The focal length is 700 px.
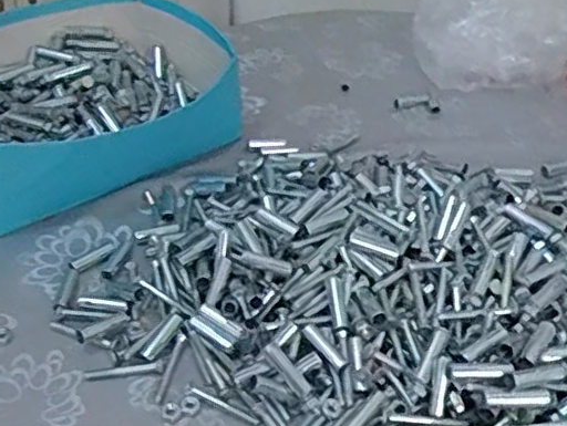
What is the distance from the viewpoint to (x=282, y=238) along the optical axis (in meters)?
0.55

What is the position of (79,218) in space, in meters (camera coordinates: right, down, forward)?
(-0.179, 0.005, 0.602)

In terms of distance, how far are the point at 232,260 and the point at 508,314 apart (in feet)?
0.67

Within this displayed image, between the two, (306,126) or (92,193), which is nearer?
(92,193)

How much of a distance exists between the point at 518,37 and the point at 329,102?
0.21 metres

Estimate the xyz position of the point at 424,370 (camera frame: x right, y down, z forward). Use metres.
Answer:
(0.094, 0.106, 0.477)

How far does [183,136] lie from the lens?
25.21 inches

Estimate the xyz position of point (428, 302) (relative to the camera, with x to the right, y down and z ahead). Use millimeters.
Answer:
(104, 65, 516)

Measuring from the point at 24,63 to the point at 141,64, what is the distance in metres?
0.12

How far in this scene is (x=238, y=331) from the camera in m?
0.50

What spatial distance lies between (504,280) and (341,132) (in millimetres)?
275

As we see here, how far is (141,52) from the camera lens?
788 millimetres

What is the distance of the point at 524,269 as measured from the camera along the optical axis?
533 millimetres

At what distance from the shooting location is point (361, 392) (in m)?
0.48

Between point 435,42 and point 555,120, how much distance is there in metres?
0.16

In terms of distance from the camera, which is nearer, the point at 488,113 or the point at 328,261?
the point at 328,261

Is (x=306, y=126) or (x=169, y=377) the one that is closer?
(x=169, y=377)

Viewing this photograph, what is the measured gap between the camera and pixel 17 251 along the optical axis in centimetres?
56.6

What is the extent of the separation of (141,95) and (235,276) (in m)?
0.25

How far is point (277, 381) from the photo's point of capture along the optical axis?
47.8cm

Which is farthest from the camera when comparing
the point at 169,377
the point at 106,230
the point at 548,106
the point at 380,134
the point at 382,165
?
the point at 548,106

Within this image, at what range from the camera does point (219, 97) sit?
647mm

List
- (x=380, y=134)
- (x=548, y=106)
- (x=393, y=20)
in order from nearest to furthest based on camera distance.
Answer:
(x=380, y=134) → (x=548, y=106) → (x=393, y=20)
